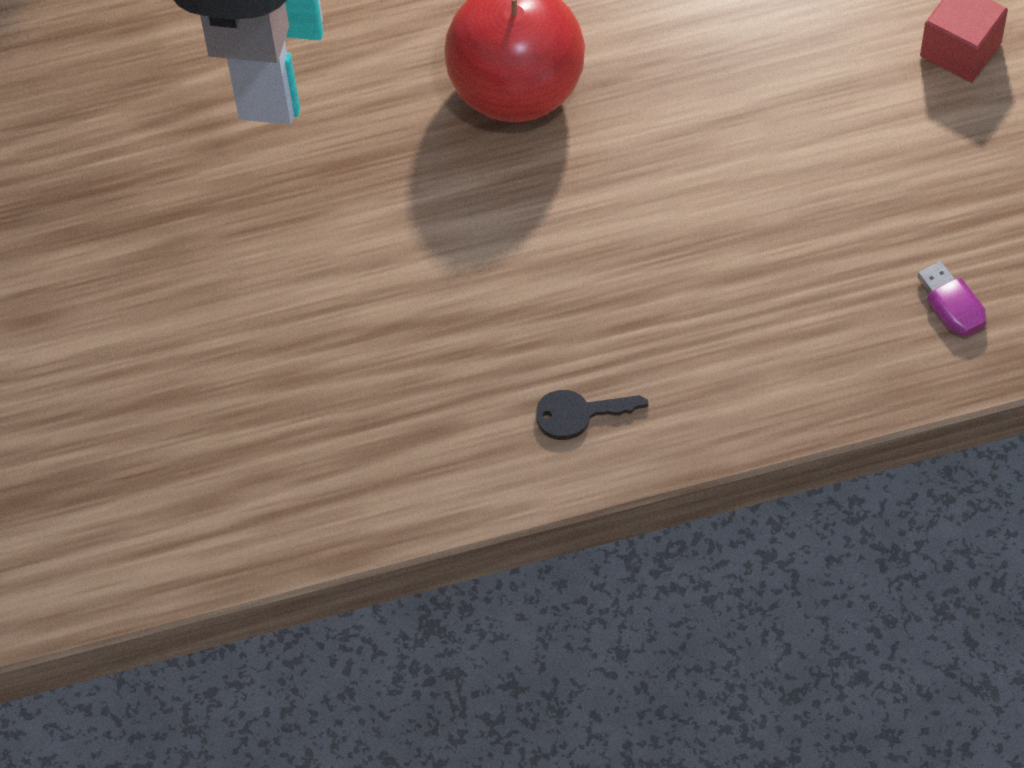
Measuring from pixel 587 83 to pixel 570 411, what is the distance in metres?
0.17

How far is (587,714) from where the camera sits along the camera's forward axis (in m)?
2.48

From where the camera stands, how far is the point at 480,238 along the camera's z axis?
5.129 feet

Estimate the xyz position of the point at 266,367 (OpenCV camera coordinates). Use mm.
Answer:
(-106, -7, 1530)

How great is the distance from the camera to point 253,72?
140.8cm

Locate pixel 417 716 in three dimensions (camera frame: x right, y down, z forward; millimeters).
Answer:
(-66, 232, 2478)

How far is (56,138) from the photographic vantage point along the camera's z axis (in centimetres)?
159.2

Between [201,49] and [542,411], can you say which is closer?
[542,411]

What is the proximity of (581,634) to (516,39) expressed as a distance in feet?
3.33

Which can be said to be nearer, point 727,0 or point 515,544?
point 515,544

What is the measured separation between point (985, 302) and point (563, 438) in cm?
19.7

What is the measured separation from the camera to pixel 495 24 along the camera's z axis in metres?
1.55

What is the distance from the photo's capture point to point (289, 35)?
4.790 ft

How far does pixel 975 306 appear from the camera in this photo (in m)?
1.53

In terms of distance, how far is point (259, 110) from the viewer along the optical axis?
1.43 meters

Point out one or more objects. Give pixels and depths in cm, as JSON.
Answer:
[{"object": "USB stick", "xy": [953, 300], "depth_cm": 153.5}, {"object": "cube", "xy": [963, 35], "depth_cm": 158.5}]

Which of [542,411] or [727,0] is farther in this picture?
[727,0]

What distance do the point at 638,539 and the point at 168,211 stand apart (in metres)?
1.02
